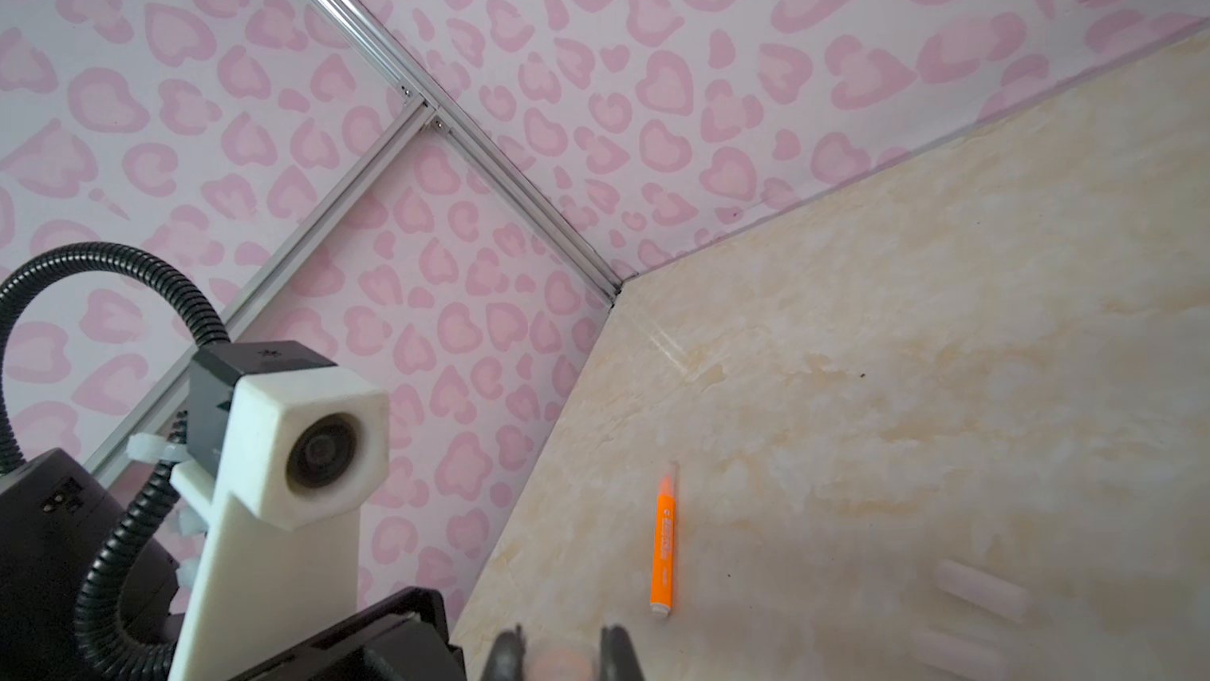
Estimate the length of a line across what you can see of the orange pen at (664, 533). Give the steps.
True size ≈ 13.9 cm
Edges: (660, 616), (669, 462)
Size in the image = √((669 − 660)² + (616 − 462)²) = 154 px
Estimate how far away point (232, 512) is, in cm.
13.2
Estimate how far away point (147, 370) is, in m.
0.582
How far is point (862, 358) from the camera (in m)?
0.416
